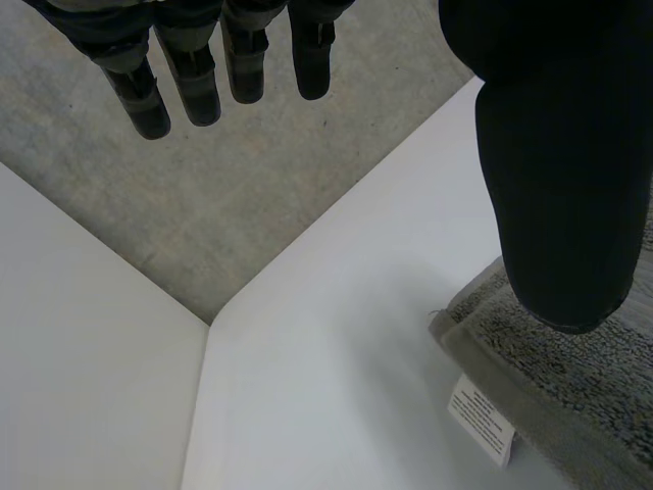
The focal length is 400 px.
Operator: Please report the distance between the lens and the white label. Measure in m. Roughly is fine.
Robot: Estimated at 0.20 m.
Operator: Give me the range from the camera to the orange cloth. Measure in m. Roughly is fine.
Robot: I don't see an orange cloth.
